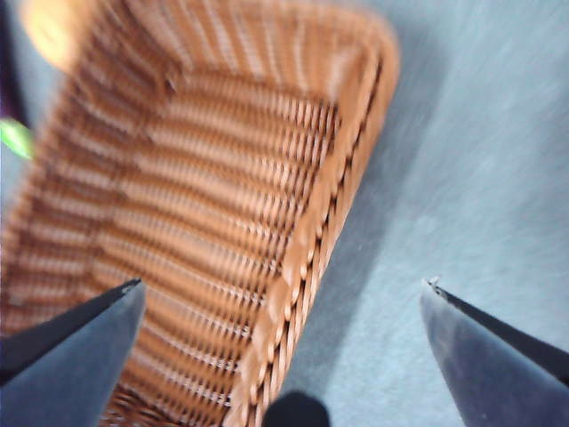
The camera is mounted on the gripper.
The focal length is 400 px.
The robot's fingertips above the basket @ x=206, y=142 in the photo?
no
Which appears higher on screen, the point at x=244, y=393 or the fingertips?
the fingertips
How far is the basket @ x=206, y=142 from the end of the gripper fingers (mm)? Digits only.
172
